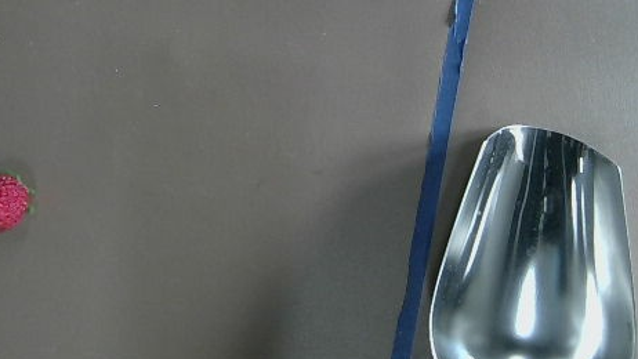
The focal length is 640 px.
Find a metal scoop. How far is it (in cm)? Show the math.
Position in the image: (533, 322)
Edges: (439, 272), (630, 272)
Size in pixels = 630 - 439 = 191 px
Real size ~ 9.8 cm
Distance = focal length * real size / size in pixels = 640 * 9.8 / 191 = 32.8 cm
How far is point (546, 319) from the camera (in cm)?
32.2
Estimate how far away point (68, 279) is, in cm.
36.1
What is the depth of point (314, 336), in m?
0.353
